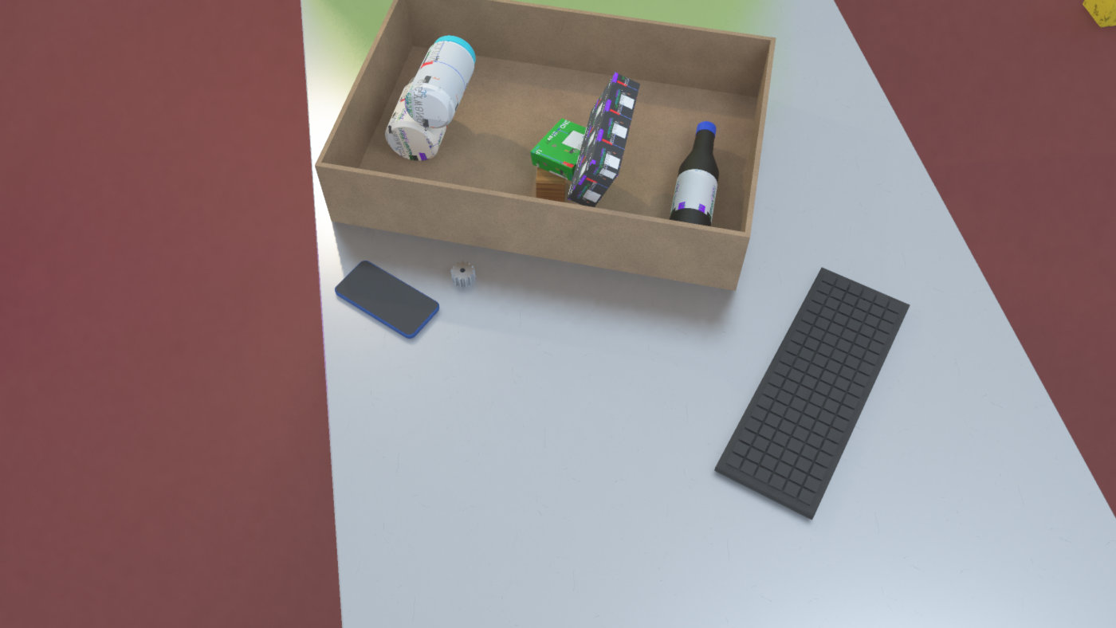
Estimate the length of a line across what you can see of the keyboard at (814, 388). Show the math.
Physical size ≈ 12.9 cm
Edges: (769, 366), (861, 412)
Size in pixels = √((861 − 769)² + (412 − 366)²) = 103 px
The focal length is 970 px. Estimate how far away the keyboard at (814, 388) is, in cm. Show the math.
Distance from the camera = focal length × physical size / size in pixels = 970 × 12.9 / 103 = 121.5 cm
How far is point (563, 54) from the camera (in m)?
1.588
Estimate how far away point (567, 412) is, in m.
1.252
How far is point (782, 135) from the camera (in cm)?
153.2
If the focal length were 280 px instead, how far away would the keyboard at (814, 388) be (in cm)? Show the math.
Distance from the camera = focal length × physical size / size in pixels = 280 × 12.9 / 103 = 35.1 cm
